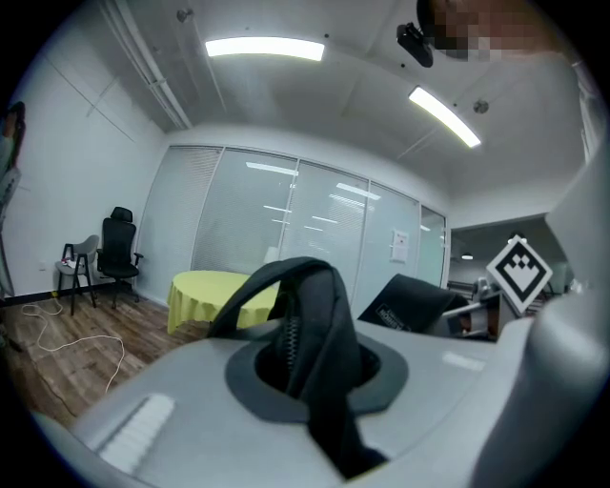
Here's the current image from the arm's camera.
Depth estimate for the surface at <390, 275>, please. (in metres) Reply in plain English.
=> Around 2.02 meters.
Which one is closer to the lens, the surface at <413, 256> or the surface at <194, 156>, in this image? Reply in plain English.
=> The surface at <194, 156> is closer to the camera.
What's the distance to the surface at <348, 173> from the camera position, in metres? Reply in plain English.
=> It's roughly 2.01 meters from the lens.
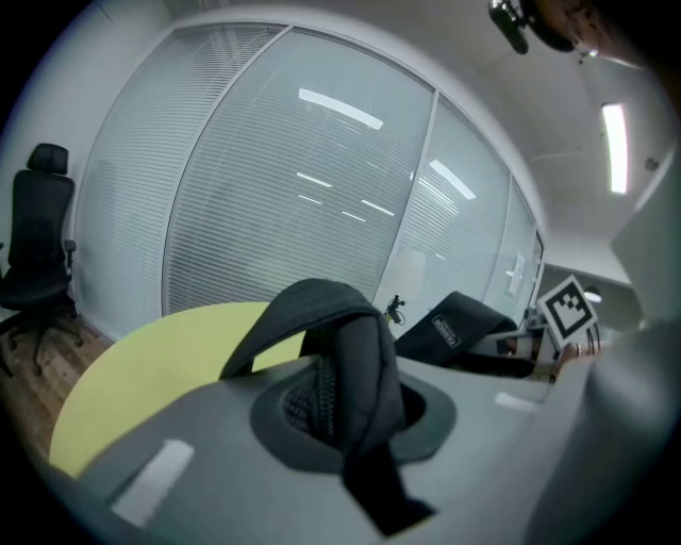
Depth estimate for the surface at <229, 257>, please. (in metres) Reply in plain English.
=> Around 0.62 meters.
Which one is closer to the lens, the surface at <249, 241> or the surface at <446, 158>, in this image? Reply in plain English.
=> The surface at <249, 241> is closer to the camera.
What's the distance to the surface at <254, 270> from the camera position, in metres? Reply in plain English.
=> It's roughly 0.66 meters from the lens.
